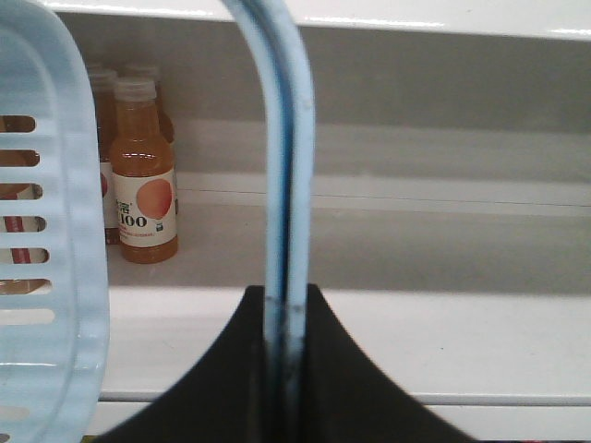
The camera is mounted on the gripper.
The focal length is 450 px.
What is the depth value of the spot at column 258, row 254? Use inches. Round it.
Its depth is about 22 in.
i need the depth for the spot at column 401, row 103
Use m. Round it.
It's roughly 0.61 m from the lens.
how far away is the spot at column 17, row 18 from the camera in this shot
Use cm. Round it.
The spot at column 17, row 18 sits about 19 cm away.
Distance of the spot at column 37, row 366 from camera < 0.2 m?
No.
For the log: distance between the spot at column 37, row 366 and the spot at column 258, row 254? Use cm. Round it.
That's roughly 33 cm.
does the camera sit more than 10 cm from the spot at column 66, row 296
Yes.
